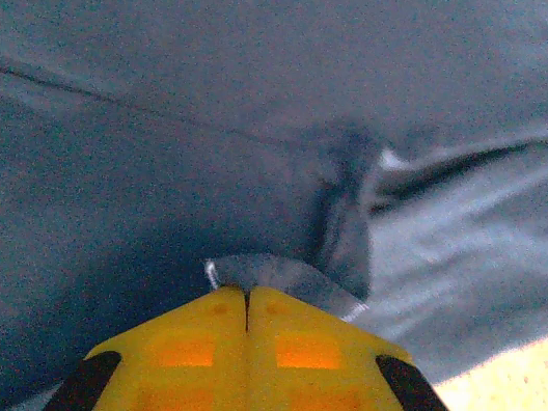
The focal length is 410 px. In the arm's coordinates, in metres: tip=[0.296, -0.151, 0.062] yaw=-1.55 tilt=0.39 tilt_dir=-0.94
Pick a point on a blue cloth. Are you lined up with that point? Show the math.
Blue cloth: pixel (283, 275)
Spot straight below the gripper: (218, 257)
Error right in the picture ≈ 0.019 m
Error up in the picture ≈ -0.006 m
Picture right, in the arm's axes = (cos(yaw), sin(yaw)) = (cos(-1.55), sin(-1.55)) = (0.021, -1.000)
Picture up, in the arm's axes = (-sin(yaw), cos(yaw)) = (1.000, 0.021)
Move = error right · picture right + error up · picture up = 0.019 · (0.021, -1.000) + (-0.006) · (1.000, 0.021) = (-0.006, -0.019) m
Goal = tip + move = (0.296, -0.151) + (-0.006, -0.019) = (0.290, -0.170) m
Length of the move = √((-0.006)² + (-0.019)²) = 0.01992 m
Lined up (within 0.02 m)? 0.01992 < 0.02, so yes
